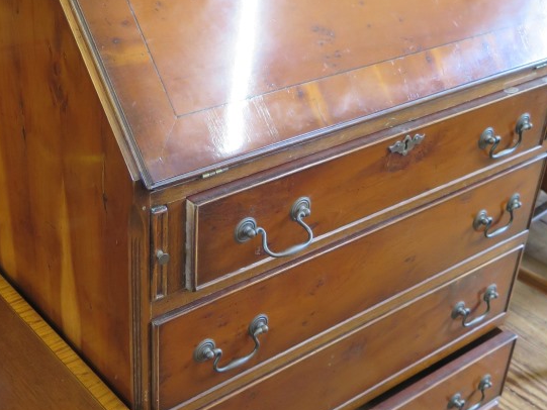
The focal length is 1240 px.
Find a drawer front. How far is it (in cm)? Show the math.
Position in the image: (333, 286)
Opposite edges: (156, 376), (538, 186)
Apparent span = √((538 − 156)² + (376 − 186)²) = 427 px
True span ≈ 62.5 cm
Distance = focal length × true span / apparent span = 1240 × 62.5 / 427 = 181.5 cm
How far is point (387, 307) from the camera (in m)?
1.967
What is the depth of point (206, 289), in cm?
163.2
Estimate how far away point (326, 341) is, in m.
1.886
